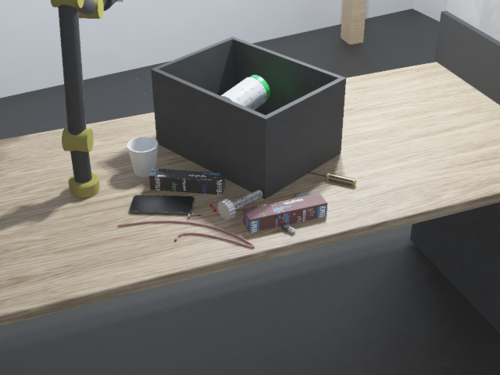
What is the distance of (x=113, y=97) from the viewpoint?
4.006 m

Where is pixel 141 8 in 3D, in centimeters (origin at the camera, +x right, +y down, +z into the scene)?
(-57.7, -95.2, 414.8)

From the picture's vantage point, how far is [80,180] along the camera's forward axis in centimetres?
188.5

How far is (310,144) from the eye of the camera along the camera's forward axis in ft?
6.388

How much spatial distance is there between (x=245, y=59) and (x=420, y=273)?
111.9 cm

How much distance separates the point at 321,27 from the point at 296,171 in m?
3.017

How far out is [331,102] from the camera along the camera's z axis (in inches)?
76.65

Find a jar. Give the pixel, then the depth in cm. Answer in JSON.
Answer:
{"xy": [249, 92], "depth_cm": 199.7}

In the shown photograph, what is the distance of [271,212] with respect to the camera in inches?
69.96

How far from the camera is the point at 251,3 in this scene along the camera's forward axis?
14.644ft

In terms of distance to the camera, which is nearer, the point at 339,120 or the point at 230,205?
the point at 230,205

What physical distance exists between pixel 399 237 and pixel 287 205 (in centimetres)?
129.2

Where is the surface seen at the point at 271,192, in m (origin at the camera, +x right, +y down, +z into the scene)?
(0.052, 0.012, 1.900)

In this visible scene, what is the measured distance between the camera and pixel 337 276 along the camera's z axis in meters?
2.793

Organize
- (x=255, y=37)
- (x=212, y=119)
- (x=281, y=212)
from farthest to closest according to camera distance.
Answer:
(x=255, y=37) → (x=212, y=119) → (x=281, y=212)

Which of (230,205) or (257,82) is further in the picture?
(257,82)

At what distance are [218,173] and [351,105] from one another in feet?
1.933

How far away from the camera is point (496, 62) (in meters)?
2.280

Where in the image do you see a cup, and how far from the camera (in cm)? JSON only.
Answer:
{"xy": [143, 155], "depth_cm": 193.0}
